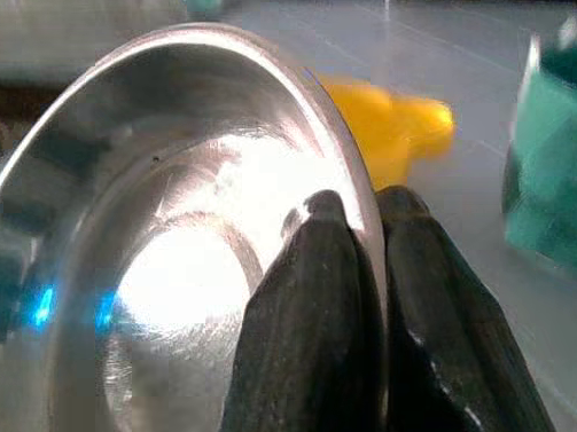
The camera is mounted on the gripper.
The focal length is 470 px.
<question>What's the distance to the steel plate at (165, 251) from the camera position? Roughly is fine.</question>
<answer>6 inches</answer>
